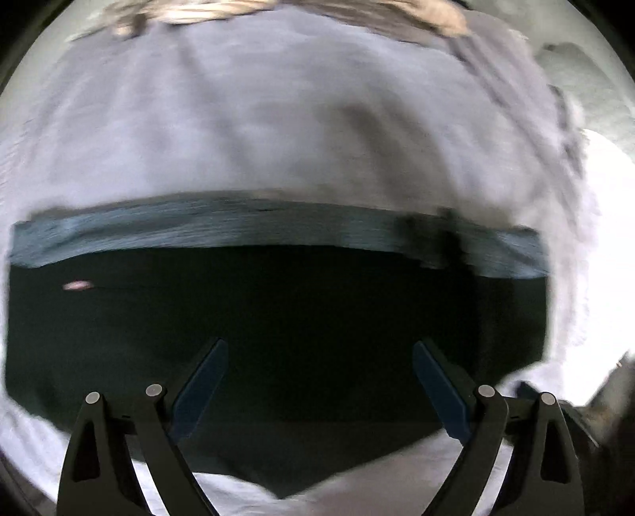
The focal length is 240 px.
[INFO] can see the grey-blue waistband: Yes.
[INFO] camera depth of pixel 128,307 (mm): 127
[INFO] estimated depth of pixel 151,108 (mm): 158
